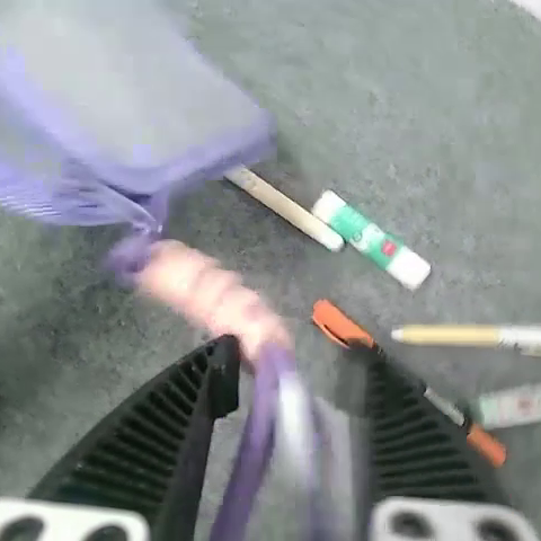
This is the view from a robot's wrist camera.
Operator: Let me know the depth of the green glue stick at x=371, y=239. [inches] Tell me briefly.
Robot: It's about 12.9 inches away.
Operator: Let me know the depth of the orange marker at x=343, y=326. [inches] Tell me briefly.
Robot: It's about 11.8 inches away.
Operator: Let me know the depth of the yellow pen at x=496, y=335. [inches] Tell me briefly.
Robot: It's about 12.4 inches away.
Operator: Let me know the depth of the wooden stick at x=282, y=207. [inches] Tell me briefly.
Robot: It's about 12.9 inches away.
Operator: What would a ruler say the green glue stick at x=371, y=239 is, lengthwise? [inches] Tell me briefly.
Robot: 3.4 inches or so.
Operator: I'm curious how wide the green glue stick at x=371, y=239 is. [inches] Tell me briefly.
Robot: I'd estimate 0.8 inches.
